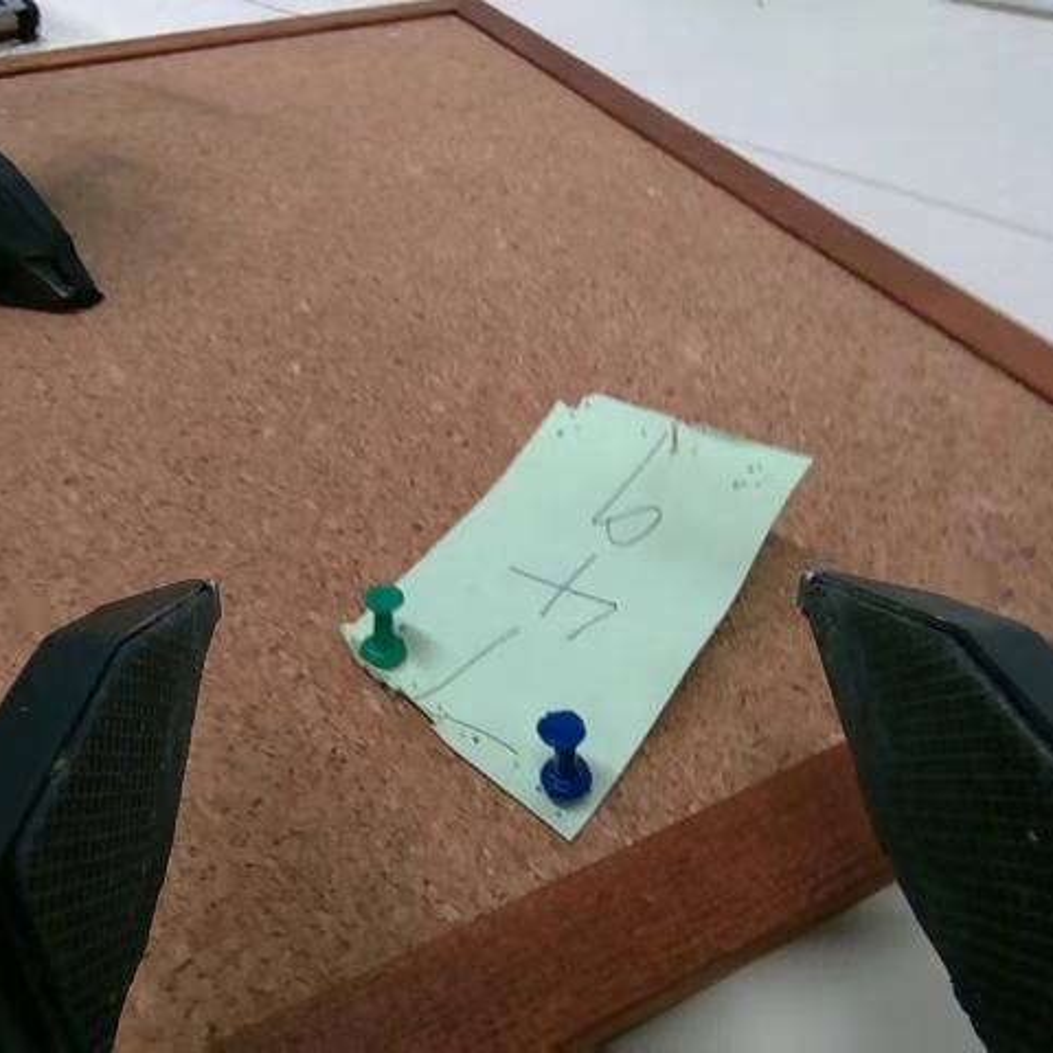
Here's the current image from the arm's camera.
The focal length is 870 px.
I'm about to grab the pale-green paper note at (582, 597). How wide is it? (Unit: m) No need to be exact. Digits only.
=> 0.05
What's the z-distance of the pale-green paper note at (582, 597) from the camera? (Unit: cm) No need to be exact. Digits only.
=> 15
